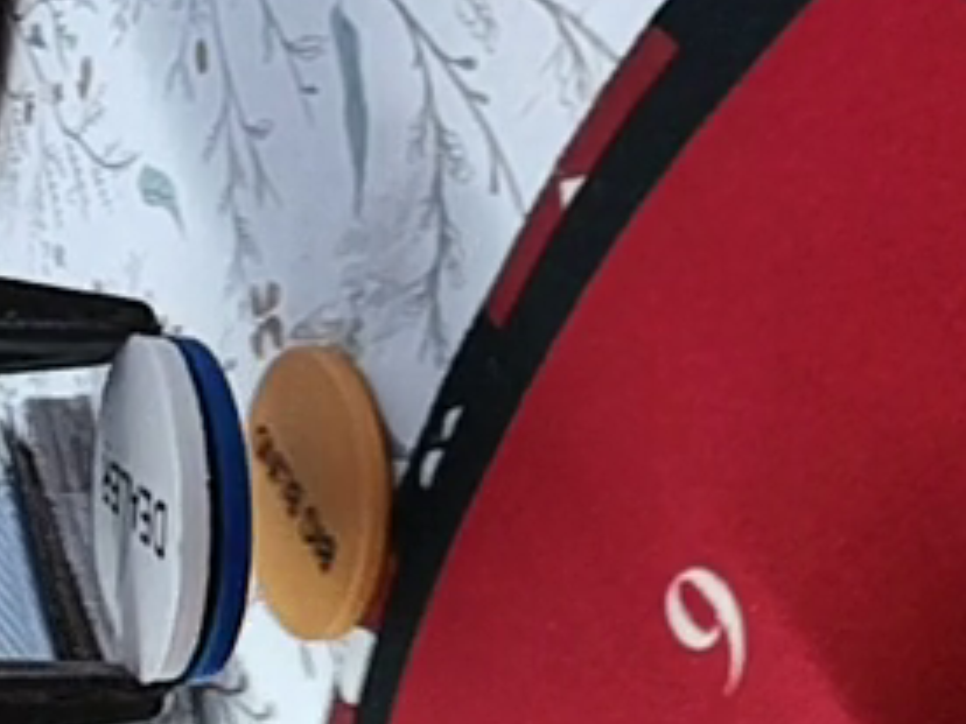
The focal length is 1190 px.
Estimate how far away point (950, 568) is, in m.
0.097
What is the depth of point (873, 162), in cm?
10.7
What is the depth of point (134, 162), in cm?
26.8
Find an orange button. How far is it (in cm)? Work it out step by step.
Location: (309, 491)
Edge pixels: (320, 348), (320, 641)
Size in the image = 641 - 348 = 293 px
Physical size ≈ 4.6 cm
Distance = focal length * physical size / size in the image = 1190 * 4.6 / 293 = 18.7 cm
